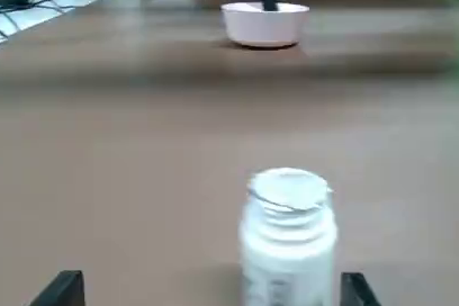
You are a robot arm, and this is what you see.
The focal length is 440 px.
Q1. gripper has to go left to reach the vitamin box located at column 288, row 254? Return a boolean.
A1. false

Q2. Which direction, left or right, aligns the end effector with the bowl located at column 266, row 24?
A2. right

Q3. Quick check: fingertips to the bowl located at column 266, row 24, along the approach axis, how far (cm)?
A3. 42.1 cm

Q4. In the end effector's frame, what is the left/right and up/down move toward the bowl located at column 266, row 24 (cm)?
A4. 3.5 cm to the right / 14.2 cm up

